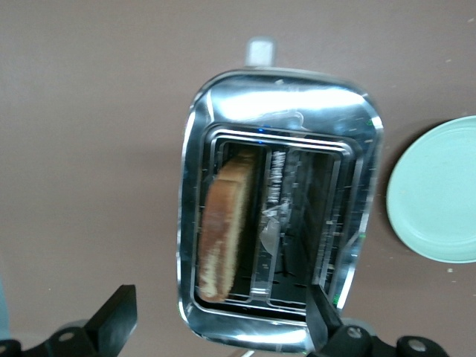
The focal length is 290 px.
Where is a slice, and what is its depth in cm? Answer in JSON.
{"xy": [224, 221], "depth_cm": 18.7}
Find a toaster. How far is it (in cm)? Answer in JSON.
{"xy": [311, 128], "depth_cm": 21.1}
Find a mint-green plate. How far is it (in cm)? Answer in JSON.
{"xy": [432, 186], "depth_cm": 38.7}
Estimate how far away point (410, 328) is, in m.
0.451
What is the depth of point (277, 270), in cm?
25.4
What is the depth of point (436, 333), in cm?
44.9
